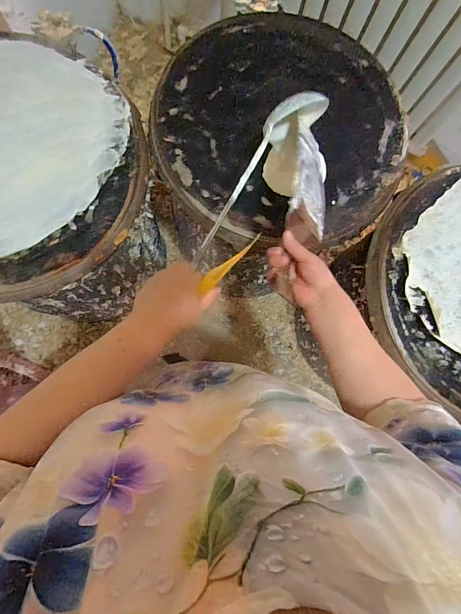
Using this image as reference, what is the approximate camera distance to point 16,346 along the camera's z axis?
1.287m

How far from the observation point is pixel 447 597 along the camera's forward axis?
15.4 cm

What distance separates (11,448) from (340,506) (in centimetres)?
29.9

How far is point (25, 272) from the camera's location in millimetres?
649

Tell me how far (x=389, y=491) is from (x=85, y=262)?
0.657 meters

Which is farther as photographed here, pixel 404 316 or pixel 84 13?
pixel 84 13

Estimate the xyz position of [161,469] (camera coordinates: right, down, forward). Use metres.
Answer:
(-0.047, 0.111, 0.228)

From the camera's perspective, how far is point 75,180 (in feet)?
2.252

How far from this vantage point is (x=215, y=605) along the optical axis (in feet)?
0.502

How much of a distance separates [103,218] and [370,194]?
0.582 meters

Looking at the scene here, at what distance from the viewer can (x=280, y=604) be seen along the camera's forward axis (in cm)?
15.2

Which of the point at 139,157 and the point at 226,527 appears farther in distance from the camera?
the point at 139,157

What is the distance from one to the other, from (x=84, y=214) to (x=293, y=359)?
984mm

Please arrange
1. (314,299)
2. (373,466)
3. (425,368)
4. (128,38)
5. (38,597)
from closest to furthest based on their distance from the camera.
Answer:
(38,597) → (373,466) → (314,299) → (425,368) → (128,38)

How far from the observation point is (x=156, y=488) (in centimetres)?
21.2

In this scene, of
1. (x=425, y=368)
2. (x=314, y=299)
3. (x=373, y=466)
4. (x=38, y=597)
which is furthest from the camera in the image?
(x=425, y=368)

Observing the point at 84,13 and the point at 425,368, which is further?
the point at 84,13

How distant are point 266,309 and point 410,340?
0.765 m

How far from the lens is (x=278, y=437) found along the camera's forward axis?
0.827 ft

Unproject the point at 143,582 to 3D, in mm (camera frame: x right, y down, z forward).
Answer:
(-42, 134, 162)

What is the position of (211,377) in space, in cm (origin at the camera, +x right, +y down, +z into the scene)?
(-2.2, 8.3, 39.1)

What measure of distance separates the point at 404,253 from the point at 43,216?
0.742m

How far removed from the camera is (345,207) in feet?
2.418
